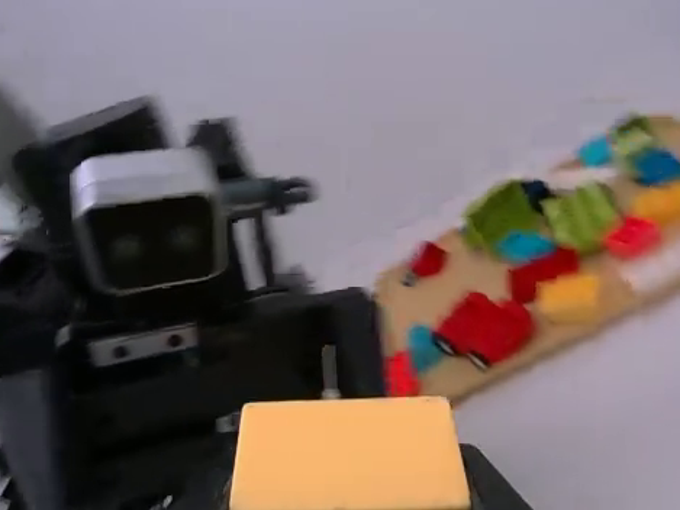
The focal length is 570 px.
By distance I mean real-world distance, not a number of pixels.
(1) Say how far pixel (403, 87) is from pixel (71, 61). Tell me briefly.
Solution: Best guess: 0.434 meters.
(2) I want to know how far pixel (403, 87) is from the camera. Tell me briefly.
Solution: About 0.753 meters from the camera.
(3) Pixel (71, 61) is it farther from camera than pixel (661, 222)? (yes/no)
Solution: yes
